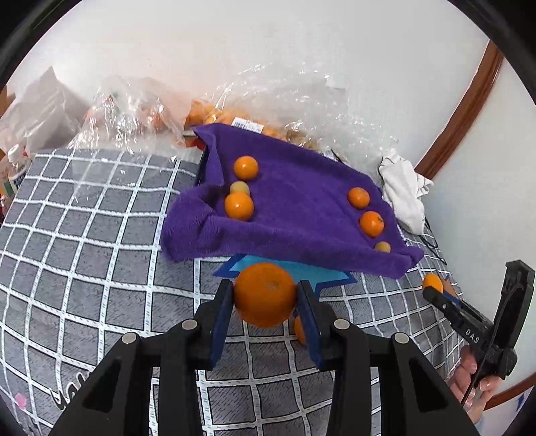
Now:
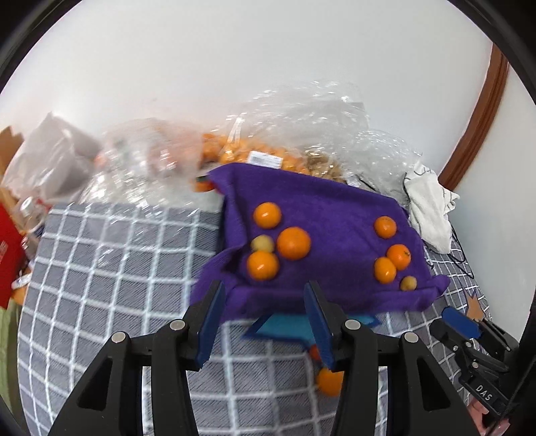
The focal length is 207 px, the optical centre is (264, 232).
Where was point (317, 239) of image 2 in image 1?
[292, 196]
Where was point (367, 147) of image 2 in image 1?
[346, 128]
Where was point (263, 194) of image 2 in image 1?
[243, 151]
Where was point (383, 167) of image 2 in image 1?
[360, 149]
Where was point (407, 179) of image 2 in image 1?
[382, 166]
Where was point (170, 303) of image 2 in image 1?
[143, 234]
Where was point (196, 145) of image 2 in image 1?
[184, 105]
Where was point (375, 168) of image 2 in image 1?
[351, 150]
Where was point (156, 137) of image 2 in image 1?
[149, 93]
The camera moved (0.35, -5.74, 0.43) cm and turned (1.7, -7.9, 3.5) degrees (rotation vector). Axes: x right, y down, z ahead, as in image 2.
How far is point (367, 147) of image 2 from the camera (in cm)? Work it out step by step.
In image 1: (346, 128)
Lens distortion: too large to triangulate
Estimated depth ≈ 37.6 cm
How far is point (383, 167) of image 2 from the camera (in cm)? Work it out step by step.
In image 1: (360, 149)
Lens distortion: too large to triangulate
Estimated depth ≈ 41.0 cm
